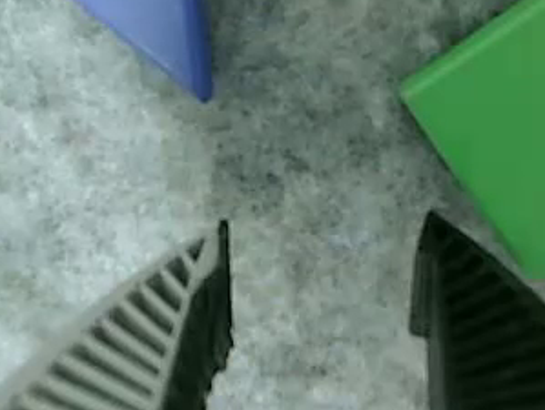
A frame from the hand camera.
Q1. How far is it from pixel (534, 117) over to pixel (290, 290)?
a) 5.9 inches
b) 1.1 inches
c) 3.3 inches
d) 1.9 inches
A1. d)

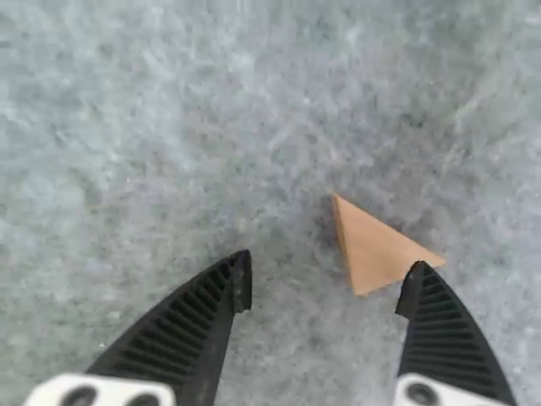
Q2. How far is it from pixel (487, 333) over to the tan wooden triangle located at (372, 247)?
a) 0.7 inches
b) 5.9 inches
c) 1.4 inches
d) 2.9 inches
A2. d)

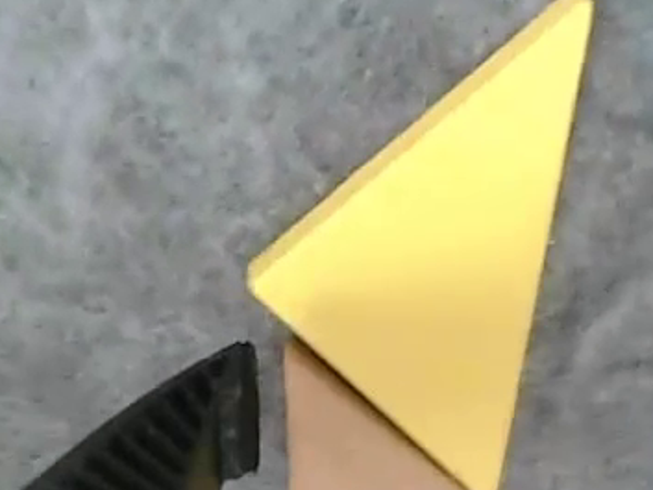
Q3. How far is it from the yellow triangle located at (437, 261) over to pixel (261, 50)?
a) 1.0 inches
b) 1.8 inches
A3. b)

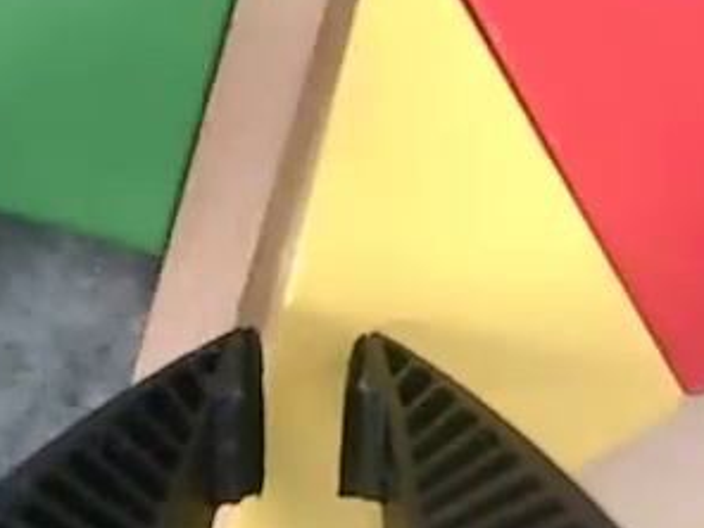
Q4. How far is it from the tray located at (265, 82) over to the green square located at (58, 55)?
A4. 0.9 inches

